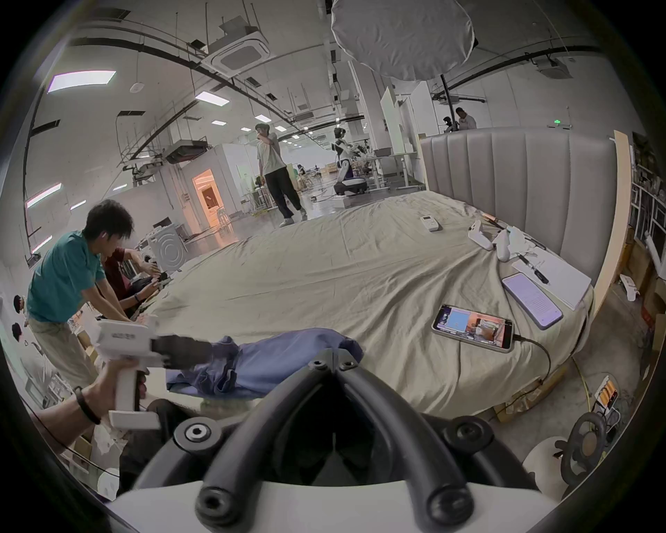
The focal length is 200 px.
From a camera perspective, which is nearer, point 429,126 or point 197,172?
point 429,126

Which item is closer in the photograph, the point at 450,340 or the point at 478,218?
the point at 450,340

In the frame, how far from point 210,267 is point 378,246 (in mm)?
909

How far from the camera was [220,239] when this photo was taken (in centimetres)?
433.3

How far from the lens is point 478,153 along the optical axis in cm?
54.4

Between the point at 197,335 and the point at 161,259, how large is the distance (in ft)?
8.474

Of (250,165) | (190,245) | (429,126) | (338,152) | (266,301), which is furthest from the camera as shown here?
(250,165)

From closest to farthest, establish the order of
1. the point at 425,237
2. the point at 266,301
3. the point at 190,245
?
the point at 266,301
the point at 425,237
the point at 190,245

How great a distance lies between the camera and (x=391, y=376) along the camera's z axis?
26.6 cm

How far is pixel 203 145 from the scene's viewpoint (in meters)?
5.365

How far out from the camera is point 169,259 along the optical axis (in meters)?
2.198

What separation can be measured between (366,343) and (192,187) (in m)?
8.529

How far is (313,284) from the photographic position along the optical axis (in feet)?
1.816

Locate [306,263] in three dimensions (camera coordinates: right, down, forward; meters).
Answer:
(-0.093, -0.010, 0.675)

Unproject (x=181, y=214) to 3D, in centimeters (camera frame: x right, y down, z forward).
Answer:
(-585.1, -201.2, 597.0)

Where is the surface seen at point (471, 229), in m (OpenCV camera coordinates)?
(0.449, -0.122, 0.528)

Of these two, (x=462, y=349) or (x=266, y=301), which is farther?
(x=266, y=301)

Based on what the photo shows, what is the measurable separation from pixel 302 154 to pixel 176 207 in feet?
17.299

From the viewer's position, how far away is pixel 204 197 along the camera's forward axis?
6283 millimetres

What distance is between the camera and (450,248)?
514mm

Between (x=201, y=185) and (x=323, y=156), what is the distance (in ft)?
15.861

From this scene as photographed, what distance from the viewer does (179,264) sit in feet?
7.785

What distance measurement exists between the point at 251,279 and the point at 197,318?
242 millimetres
